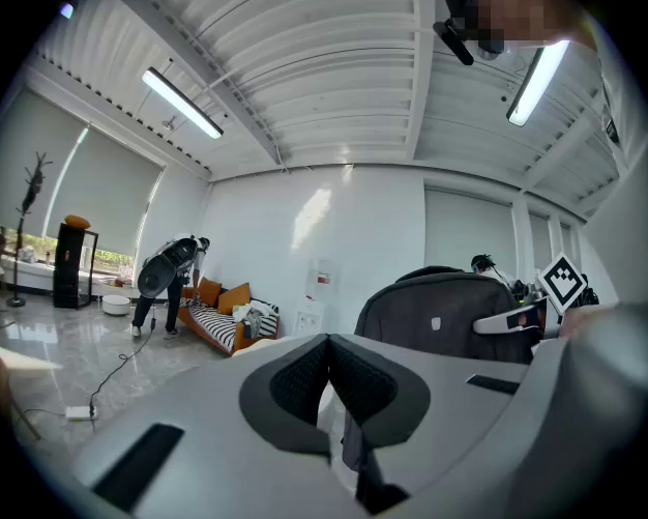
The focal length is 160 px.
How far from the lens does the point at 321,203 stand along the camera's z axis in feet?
6.653

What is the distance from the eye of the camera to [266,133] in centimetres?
171.6

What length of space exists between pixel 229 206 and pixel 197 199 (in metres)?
0.912

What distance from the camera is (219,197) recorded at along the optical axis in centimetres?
269.4

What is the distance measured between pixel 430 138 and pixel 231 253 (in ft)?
10.478

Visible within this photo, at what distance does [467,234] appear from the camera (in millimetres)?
1530

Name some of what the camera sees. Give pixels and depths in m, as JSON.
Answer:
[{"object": "backpack", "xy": [439, 316], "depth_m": 0.248}]

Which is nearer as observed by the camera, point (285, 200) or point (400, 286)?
point (400, 286)

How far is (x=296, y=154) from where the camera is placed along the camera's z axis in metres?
2.110

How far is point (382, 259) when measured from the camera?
168.9 centimetres

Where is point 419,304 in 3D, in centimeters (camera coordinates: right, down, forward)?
(18.8, 8.8, 27.4)

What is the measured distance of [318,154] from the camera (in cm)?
203.0

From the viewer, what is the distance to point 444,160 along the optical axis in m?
1.521

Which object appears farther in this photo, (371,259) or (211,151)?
(211,151)

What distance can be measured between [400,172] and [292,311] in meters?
2.289

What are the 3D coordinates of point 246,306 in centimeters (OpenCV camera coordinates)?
(-91.6, 55.5, 171.1)

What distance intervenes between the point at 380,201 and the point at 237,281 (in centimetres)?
229.1

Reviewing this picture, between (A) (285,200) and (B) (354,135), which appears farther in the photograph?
(A) (285,200)
